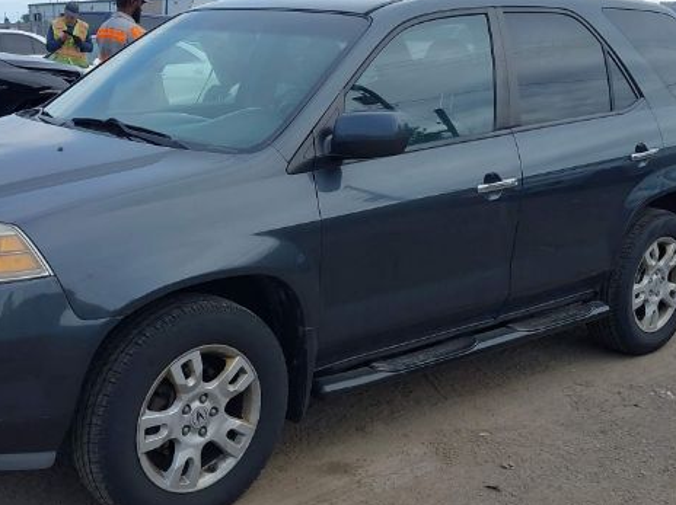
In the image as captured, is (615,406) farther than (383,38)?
Yes

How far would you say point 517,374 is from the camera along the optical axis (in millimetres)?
4860

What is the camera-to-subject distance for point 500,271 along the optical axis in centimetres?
417

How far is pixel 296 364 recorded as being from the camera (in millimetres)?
3552

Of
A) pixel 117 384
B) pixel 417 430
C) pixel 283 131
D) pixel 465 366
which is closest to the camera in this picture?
pixel 117 384

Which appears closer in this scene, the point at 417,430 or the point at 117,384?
the point at 117,384

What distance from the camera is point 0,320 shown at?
2769 mm

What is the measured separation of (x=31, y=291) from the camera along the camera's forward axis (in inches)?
111

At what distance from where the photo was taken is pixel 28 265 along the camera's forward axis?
9.31 ft

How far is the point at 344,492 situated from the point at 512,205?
54.4 inches

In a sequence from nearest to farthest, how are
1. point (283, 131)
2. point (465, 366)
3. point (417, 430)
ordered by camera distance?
1. point (283, 131)
2. point (417, 430)
3. point (465, 366)

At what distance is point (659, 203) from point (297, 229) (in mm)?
2477

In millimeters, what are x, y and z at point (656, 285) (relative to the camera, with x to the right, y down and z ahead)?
(1620, 171, 5102)

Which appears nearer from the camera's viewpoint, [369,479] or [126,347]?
[126,347]

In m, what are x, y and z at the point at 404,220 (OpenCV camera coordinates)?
(0.25, -0.12, 3.72)

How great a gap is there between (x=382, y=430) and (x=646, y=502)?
3.53 ft

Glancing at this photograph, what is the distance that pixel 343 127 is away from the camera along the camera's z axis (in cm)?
343

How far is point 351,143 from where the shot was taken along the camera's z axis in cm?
342

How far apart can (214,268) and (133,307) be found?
31cm

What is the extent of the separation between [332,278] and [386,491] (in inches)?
32.1

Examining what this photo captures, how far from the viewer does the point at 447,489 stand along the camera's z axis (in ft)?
12.0

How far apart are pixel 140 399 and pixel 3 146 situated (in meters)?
1.23

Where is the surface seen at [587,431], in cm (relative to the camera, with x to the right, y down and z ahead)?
(106, 76, 423)
